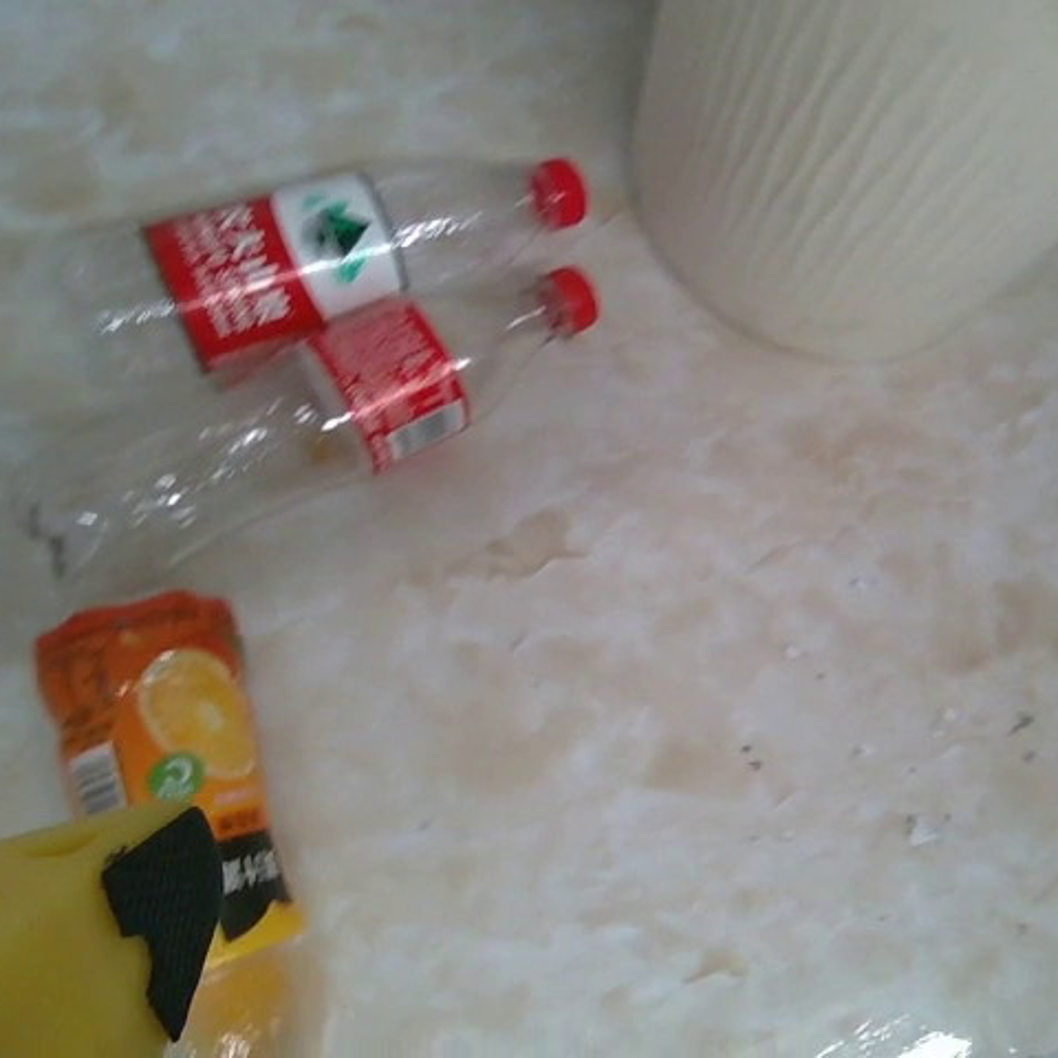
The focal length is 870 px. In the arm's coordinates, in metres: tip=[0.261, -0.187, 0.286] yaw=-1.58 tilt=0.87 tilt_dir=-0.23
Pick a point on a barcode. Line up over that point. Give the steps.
Barcode: pixel (402, 441)
Spot straight below the gripper: (464, 879)
Offset right in the image ≈ -0.041 m
Offset up in the image ≈ 0.163 m
Image right, in the arm's axes = (cos(yaw), sin(yaw)) = (cos(-1.58), sin(-1.58)) = (-0.009, -1.000)
Image up, in the arm's axes = (-sin(yaw), cos(yaw)) = (1.000, -0.009)
Move = offset right × image right + offset up × image up = -0.041 × (-0.009, -1.000) + 0.163 × (1.000, -0.009) = (0.163, 0.040) m
Target = tip + move = (0.261, -0.187) + (0.163, 0.040) = (0.424, -0.147) m
Length of the move = √(0.163² + 0.040²) = 0.168 m
Lined up already (within 0.02 m)? 0.168 ≥ 0.02, so no
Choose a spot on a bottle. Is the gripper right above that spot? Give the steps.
Bottle: pixel (122, 497)
Spot straight below the gripper: (464, 879)
Offset right in the image ≈ -0.147 m
Offset up in the image ≈ 0.138 m
Image right, in the arm's axes = (cos(yaw), sin(yaw)) = (cos(-1.58), sin(-1.58)) = (-0.009, -1.000)
Image up, in the arm's axes = (-sin(yaw), cos(yaw)) = (1.000, -0.009)
Move = offset right × image right + offset up × image up = -0.147 × (-0.009, -1.000) + 0.138 × (1.000, -0.009) = (0.139, 0.146) m
Target = tip + move = (0.261, -0.187) + (0.139, 0.146) = (0.400, -0.041) m
Length of the move = √(0.139² + 0.146²) = 0.202 m
Lined up (within 0.02 m)? 0.202 ≥ 0.02, so no
